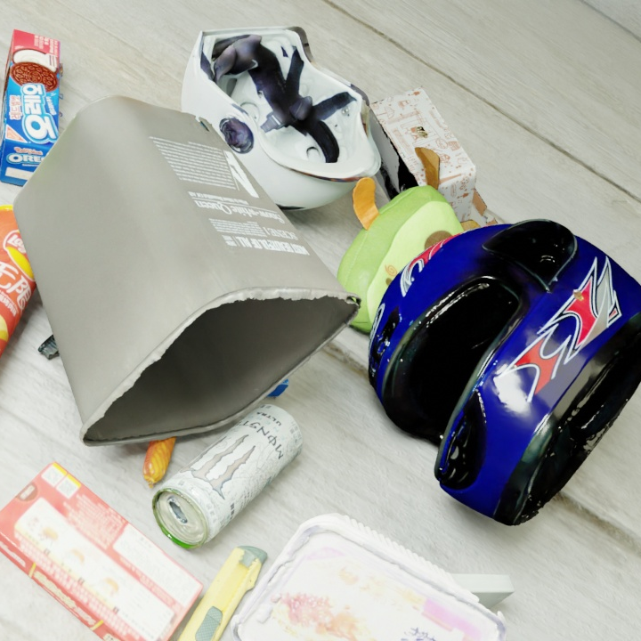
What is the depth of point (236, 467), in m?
0.659
